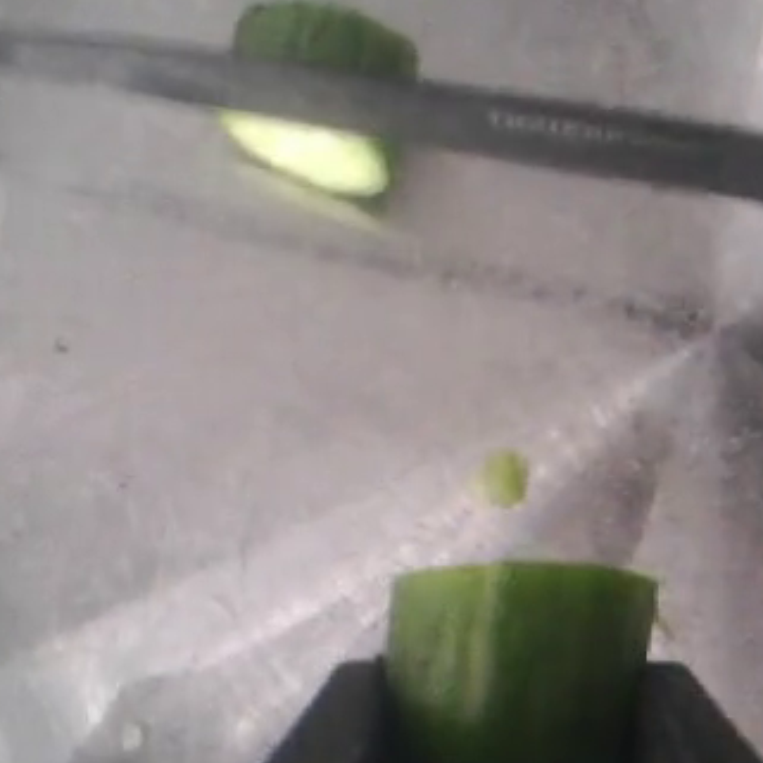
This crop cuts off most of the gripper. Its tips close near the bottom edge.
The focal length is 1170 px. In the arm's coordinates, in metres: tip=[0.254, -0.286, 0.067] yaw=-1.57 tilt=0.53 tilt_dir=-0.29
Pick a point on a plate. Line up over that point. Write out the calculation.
Plate: at (96, 512)
Where the gripper would land: (511, 748)
Error right in the picture ≈ -0.047 m
Error up in the picture ≈ 0.026 m
Picture right, in the arm's axes = (cos(yaw), sin(yaw)) = (cos(-1.57), sin(-1.57)) = (0.001, -1.000)
Picture up, in the arm's axes = (-sin(yaw), cos(yaw)) = (1.000, 0.001)
Move = error right × picture right + error up × picture up = -0.047 × (0.001, -1.000) + 0.026 × (1.000, 0.001) = (0.026, 0.047) m
Goal = tip + move = (0.254, -0.286) + (0.026, 0.047) = (0.280, -0.239) m
Distance to move = √(0.026² + 0.047²) = 0.054 m
Lined up before the move (within 0.02 m)? 0.054 ≥ 0.02, so no
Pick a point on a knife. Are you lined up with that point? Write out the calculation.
Knife: at (642, 146)
Where the gripper would land: (511, 748)
Error right in the picture ≈ 0.023 m
Error up in the picture ≈ 0.076 m
Picture right, in the arm's axes = (cos(yaw), sin(yaw)) = (cos(-1.57), sin(-1.57)) = (0.001, -1.000)
Picture up, in the arm's axes = (-sin(yaw), cos(yaw)) = (1.000, 0.001)
Move = error right × picture right + error up × picture up = 0.023 × (0.001, -1.000) + 0.076 × (1.000, 0.001) = (0.076, -0.023) m
Goal = tip + move = (0.254, -0.286) + (0.076, -0.023) = (0.330, -0.309) m
Distance to move = √(0.076² + (-0.023)²) = 0.079 m
Lined up (within 0.02 m)? 0.079 ≥ 0.02, so no
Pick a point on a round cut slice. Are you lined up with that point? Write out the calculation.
Round cut slice: at (319, 158)
Where the gripper would land: (511, 748)
Error right in the picture ≈ -0.021 m
Error up in the picture ≈ 0.069 m
Picture right, in the arm's axes = (cos(yaw), sin(yaw)) = (cos(-1.57), sin(-1.57)) = (0.001, -1.000)
Picture up, in the arm's axes = (-sin(yaw), cos(yaw)) = (1.000, 0.001)
Move = error right × picture right + error up × picture up = -0.021 × (0.001, -1.000) + 0.069 × (1.000, 0.001) = (0.069, 0.021) m
Goal = tip + move = (0.254, -0.286) + (0.069, 0.021) = (0.323, -0.265) m
Distance to move = √(0.069² + 0.021²) = 0.072 m
Lined up (within 0.02 m)? 0.072 ≥ 0.02, so no
